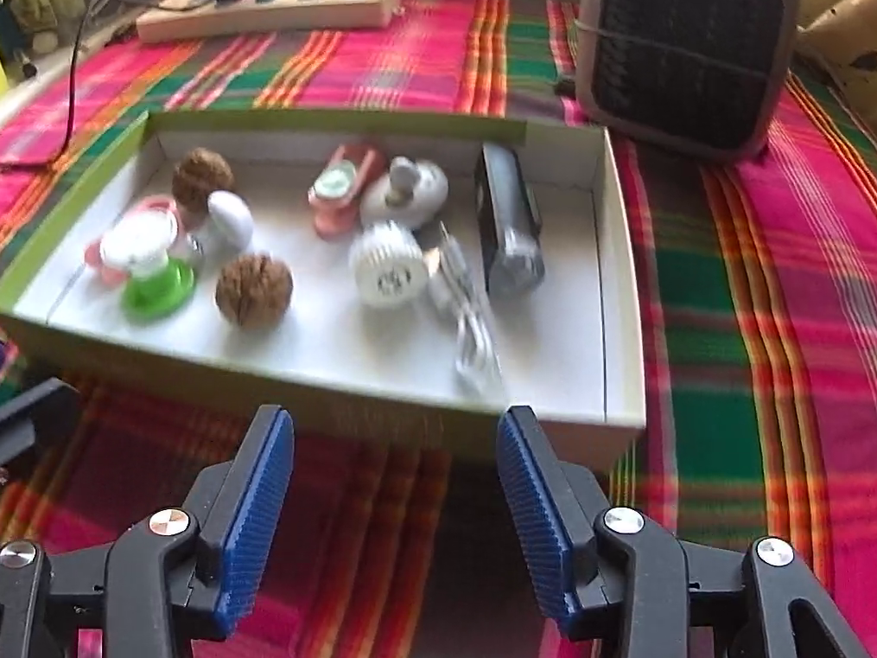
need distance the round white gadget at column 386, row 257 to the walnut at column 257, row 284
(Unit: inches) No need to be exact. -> 2 inches
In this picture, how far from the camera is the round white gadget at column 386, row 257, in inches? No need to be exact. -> 7 inches
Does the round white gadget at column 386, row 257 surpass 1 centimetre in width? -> yes
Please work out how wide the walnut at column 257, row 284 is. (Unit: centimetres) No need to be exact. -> 3 centimetres
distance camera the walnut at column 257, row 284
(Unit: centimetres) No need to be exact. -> 19 centimetres
